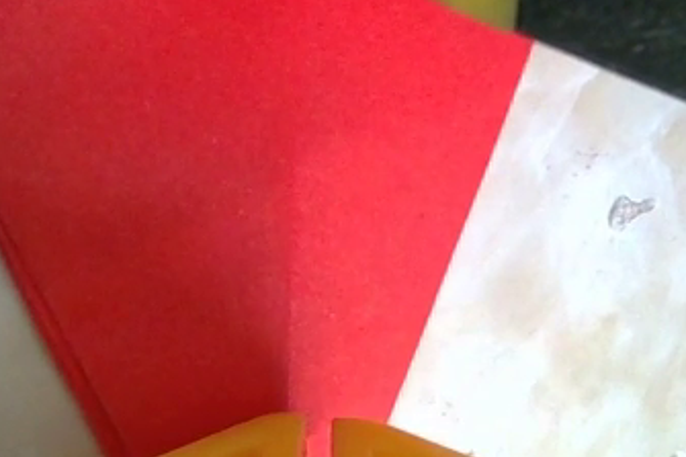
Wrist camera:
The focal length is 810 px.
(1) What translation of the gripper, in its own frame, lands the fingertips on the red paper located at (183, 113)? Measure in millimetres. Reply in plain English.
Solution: Approximately 14 mm to the left, 41 mm up and 6 mm forward.
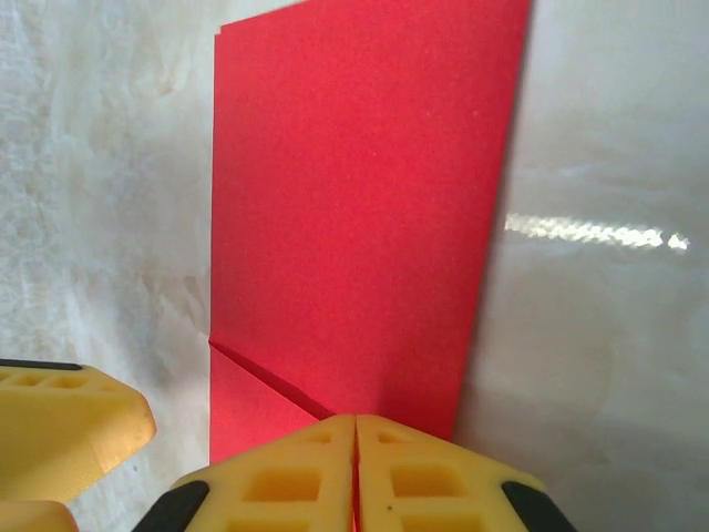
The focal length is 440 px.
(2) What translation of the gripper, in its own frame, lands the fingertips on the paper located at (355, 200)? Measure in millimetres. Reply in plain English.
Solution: Approximately 0 mm to the left, 43 mm up and 28 mm forward.
